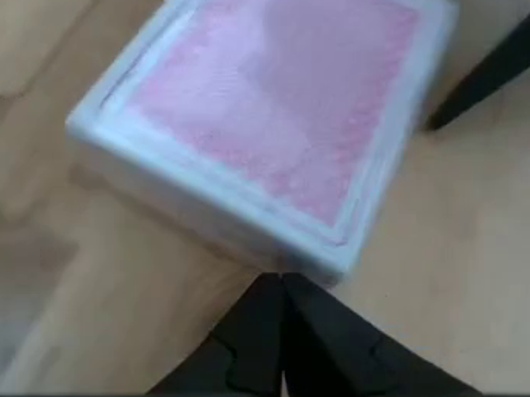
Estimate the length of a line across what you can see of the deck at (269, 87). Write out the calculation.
Actual size ≈ 6.6 cm
Opposite edges: (147, 20), (400, 159)
Apparent size = √((400 - 147)² + (159 - 20)²) = 289 px
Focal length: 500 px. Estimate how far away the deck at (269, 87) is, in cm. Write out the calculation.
Distance = focal length · actual size / apparent size = 500 · 6.6 / 289 = 11.4 cm
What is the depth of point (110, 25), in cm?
13.6
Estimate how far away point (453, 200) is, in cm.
13.6
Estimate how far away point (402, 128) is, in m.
0.118
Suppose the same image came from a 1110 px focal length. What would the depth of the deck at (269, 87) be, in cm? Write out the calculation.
Distance = focal length · actual size / apparent size = 1110 · 6.6 / 289 = 25.3 cm
